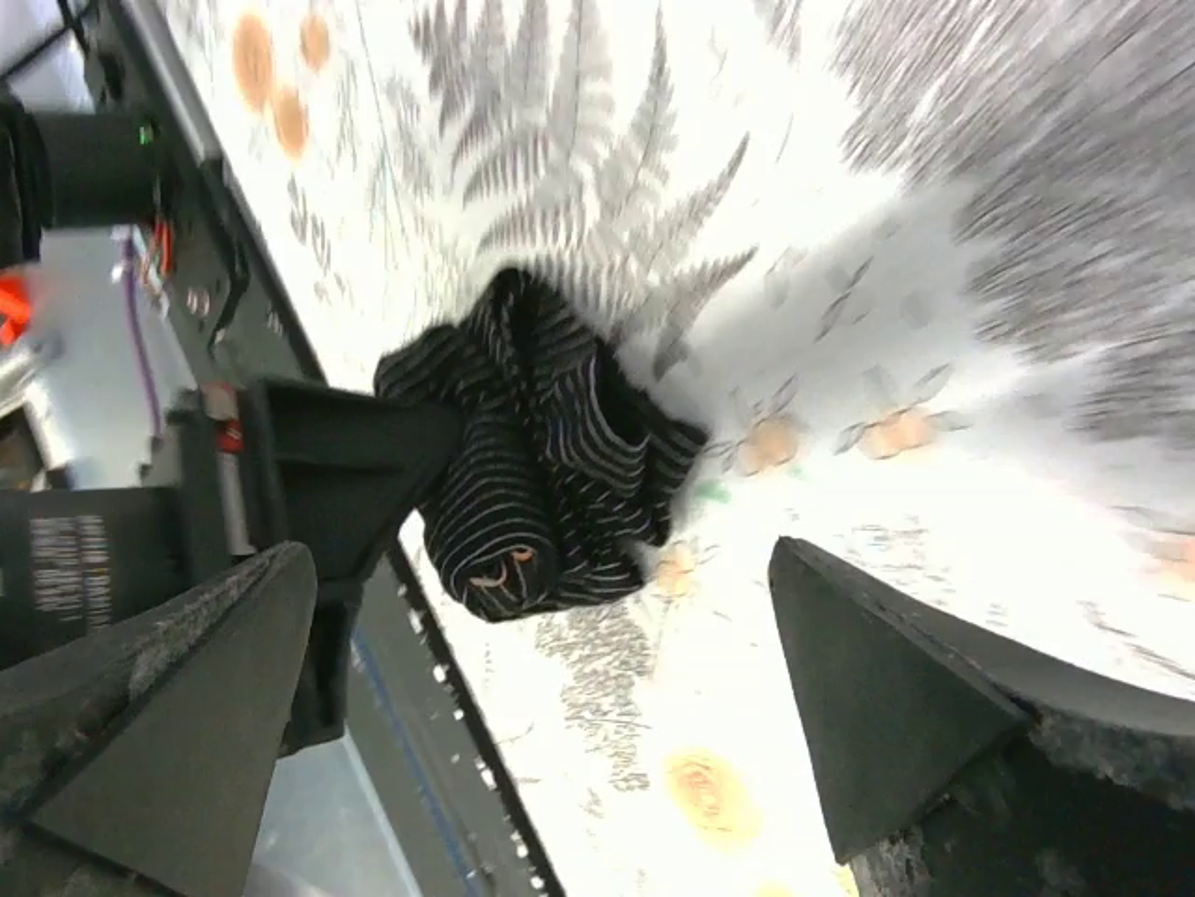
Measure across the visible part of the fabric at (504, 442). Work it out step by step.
Actual span ≈ 11.1 cm
Endpoints: (406, 346), (643, 577)
Span in pixels = √((643 − 406)² + (577 − 346)²) = 331 px
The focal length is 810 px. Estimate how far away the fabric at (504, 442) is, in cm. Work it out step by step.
Depth = focal length × actual span ÷ span in pixels = 810 × 11.1 ÷ 331 = 27.2 cm
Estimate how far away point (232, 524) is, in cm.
20.0
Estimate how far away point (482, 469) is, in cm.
25.2
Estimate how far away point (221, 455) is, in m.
0.206
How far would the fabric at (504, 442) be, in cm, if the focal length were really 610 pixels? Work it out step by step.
Depth = focal length × actual span ÷ span in pixels = 610 × 11.1 ÷ 331 = 20.5 cm
